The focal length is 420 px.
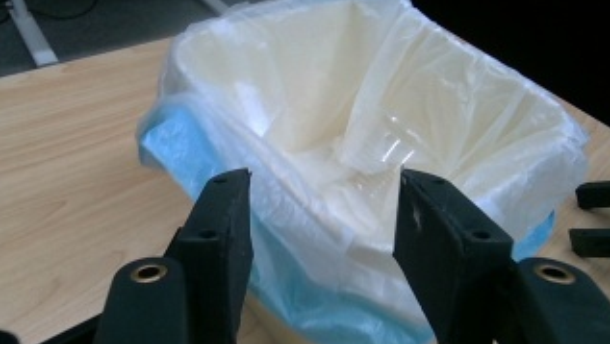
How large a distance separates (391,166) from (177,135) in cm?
19.3

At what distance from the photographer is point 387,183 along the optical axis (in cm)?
31.4

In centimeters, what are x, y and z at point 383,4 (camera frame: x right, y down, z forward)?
(4.9, -10.5, 26.6)

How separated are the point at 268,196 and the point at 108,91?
0.312 metres

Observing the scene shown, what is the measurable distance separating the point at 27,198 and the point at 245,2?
1.885 m

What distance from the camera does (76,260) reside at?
0.883 feet

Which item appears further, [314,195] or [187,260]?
[314,195]

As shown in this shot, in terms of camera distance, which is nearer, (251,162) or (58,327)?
(251,162)

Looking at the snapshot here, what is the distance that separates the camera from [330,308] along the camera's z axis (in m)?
0.145

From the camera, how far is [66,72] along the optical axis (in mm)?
399

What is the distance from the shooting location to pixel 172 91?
0.635 feet

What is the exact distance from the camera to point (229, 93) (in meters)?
0.239

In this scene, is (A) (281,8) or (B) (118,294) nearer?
(B) (118,294)

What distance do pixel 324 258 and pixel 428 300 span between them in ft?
0.183

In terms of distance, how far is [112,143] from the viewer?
0.346m

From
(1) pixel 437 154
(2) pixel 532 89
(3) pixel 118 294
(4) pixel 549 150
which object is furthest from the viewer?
(1) pixel 437 154

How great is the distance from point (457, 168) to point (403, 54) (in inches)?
3.12

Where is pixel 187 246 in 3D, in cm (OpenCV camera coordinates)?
(-2.1, 1.3, 7.2)

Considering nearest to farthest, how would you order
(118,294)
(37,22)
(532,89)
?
(118,294), (532,89), (37,22)

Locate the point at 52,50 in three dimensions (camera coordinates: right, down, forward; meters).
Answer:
(-0.911, -0.439, 1.464)

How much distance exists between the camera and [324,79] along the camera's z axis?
0.971 feet

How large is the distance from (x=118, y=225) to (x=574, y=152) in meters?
0.279

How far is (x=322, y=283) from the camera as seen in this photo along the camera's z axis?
0.141 metres
